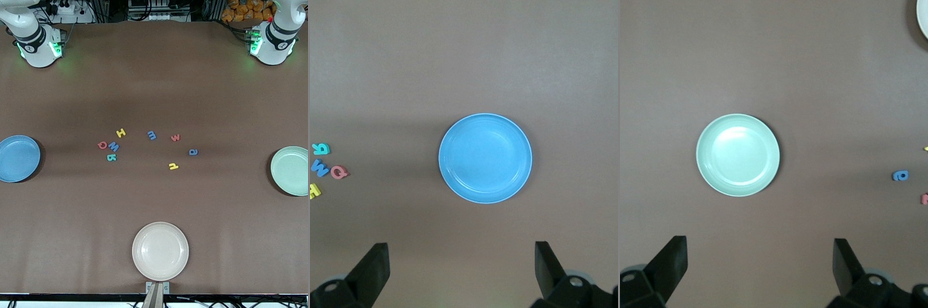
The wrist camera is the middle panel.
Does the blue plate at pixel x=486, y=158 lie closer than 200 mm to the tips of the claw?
nope
